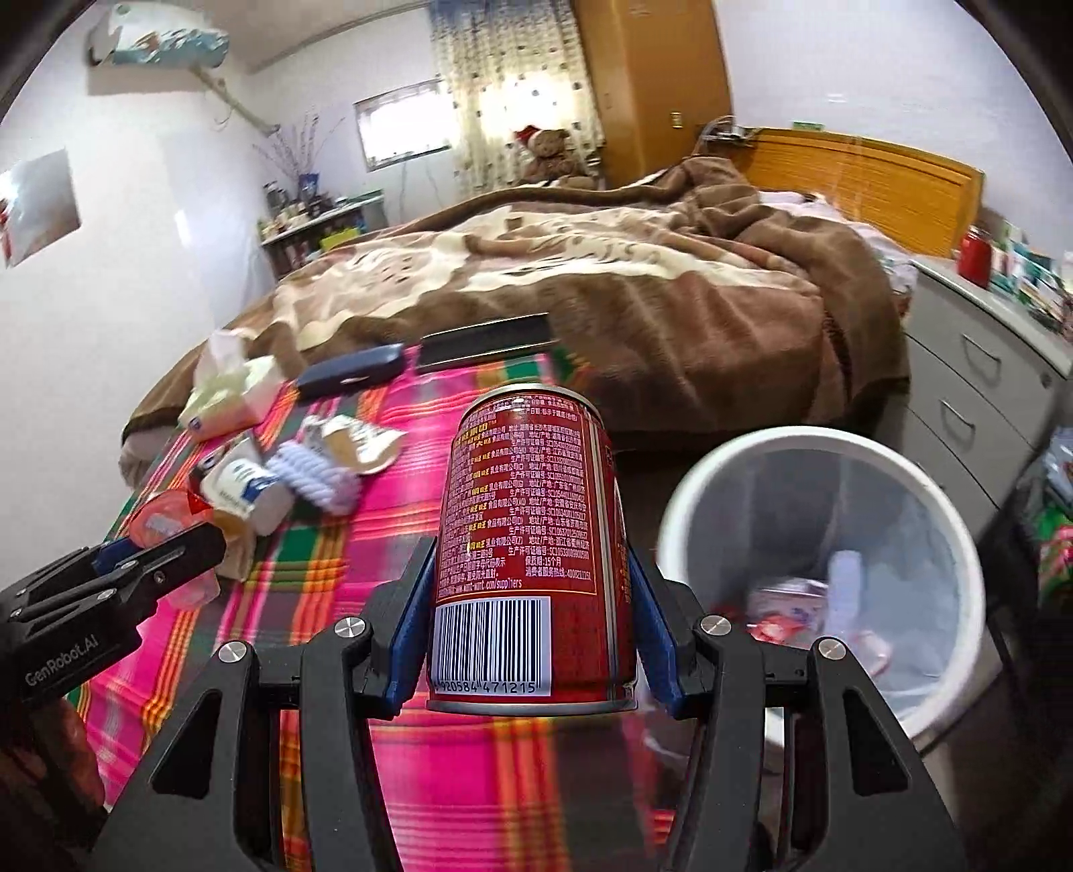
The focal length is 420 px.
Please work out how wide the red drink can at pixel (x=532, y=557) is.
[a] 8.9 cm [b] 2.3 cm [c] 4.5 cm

c

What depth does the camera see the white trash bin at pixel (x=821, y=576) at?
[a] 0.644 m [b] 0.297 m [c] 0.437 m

b

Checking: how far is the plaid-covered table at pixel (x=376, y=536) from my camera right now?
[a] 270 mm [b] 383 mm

a

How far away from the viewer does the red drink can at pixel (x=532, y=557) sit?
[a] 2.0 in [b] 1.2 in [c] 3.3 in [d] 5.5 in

c

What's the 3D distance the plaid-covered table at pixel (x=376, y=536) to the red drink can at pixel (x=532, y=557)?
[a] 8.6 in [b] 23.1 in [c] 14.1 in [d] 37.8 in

a

